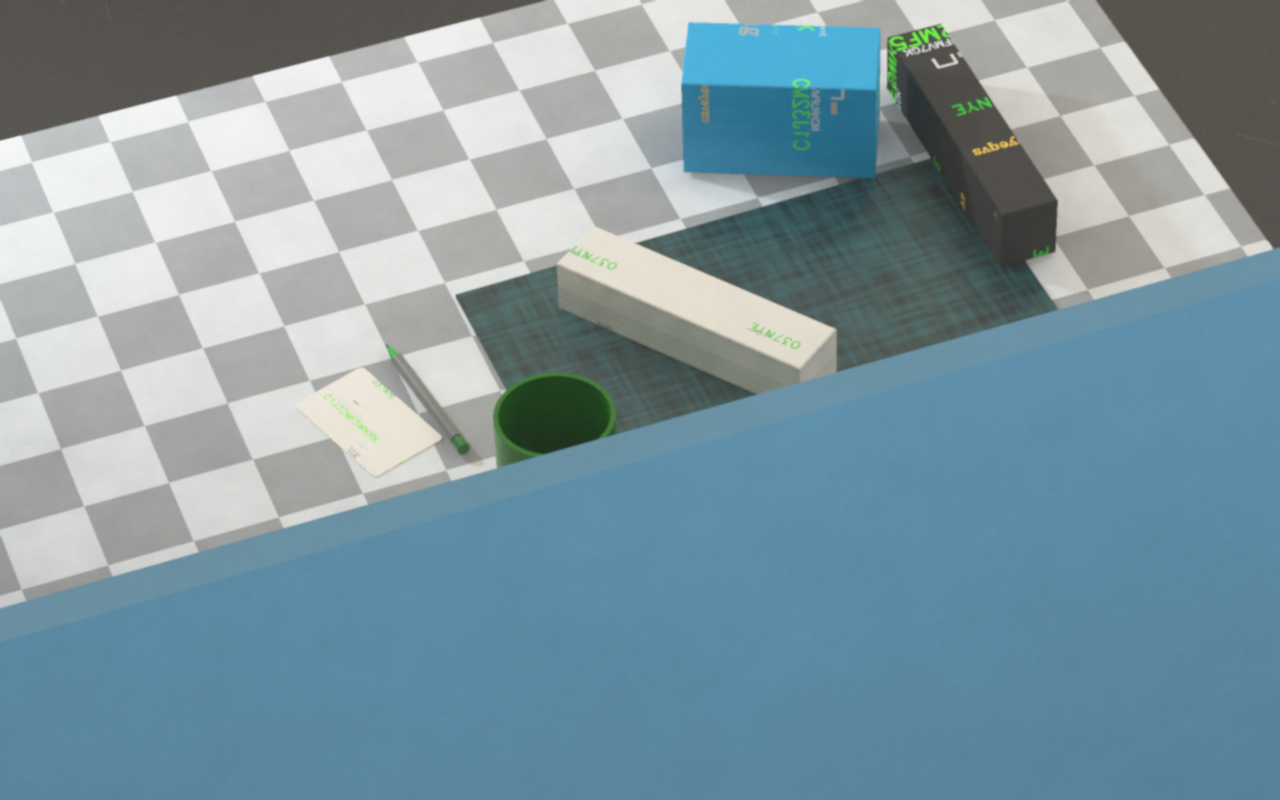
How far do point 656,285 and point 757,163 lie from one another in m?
0.166

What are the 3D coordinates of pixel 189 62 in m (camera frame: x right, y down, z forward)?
(-0.405, -0.303, 4.125)

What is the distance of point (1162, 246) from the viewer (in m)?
2.989

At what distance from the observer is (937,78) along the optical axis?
9.977ft

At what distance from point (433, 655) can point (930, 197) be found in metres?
0.986

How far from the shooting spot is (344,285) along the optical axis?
2984 millimetres

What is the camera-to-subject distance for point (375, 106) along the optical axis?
3113mm

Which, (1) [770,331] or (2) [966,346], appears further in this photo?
(1) [770,331]

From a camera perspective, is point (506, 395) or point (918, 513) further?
point (506, 395)

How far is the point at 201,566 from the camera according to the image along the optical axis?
204.0cm

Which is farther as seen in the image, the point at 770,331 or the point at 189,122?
the point at 189,122

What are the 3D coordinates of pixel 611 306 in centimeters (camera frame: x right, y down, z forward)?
(-1.8, -6.0, 292.6)

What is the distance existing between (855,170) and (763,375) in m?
0.218

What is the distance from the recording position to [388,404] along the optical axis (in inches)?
114.24

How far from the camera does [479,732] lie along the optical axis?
2.164 metres

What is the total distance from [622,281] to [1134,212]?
353mm

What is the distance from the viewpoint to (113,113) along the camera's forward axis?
311.5cm
